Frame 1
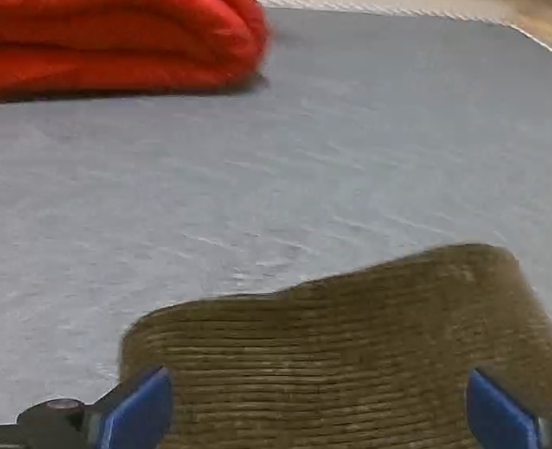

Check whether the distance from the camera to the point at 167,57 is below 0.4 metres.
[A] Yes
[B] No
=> [B] No
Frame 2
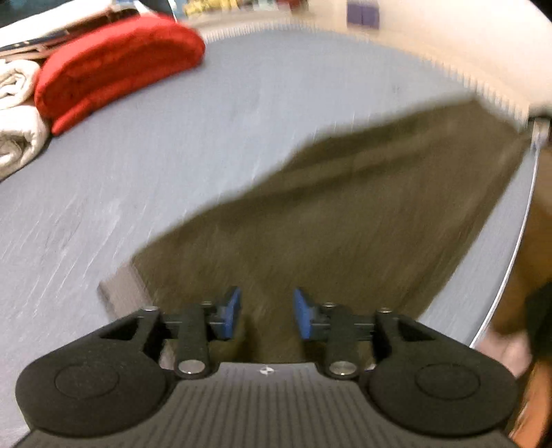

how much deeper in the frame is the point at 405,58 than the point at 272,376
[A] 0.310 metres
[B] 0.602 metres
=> [B] 0.602 metres
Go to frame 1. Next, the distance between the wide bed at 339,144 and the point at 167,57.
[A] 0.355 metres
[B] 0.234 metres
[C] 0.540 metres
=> [B] 0.234 metres
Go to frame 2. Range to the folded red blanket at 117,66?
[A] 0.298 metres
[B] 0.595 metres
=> [B] 0.595 metres
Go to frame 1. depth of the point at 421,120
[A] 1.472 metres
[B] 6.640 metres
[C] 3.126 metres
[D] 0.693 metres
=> [D] 0.693 metres
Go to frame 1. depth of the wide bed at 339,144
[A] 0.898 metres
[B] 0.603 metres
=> [B] 0.603 metres
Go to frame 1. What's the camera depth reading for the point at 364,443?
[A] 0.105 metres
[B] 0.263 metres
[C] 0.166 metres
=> [B] 0.263 metres
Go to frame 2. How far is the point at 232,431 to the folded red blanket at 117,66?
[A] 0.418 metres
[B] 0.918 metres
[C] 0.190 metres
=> [B] 0.918 metres
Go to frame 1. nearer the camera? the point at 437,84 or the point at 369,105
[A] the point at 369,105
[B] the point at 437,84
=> [A] the point at 369,105
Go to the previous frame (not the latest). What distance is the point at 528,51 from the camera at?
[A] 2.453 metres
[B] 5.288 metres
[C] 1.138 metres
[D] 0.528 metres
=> [C] 1.138 metres
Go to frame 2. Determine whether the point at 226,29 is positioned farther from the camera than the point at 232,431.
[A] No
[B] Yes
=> [B] Yes
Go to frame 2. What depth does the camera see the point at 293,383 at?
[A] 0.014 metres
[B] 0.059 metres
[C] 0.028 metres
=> [B] 0.059 metres
